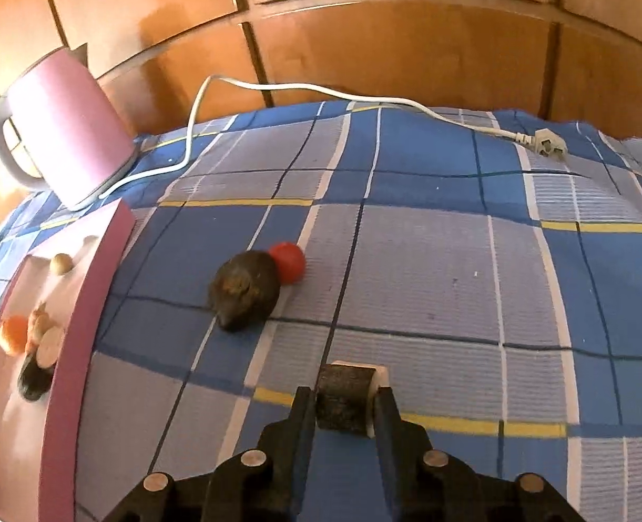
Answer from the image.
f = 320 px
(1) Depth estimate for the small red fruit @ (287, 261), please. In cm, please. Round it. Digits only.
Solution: 19
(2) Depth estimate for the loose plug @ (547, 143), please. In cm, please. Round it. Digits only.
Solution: 24
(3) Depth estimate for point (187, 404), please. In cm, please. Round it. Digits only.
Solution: 15
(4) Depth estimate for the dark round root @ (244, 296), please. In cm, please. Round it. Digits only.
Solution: 17
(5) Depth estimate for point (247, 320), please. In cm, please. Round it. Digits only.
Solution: 17
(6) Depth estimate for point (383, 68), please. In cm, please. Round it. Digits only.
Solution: 36
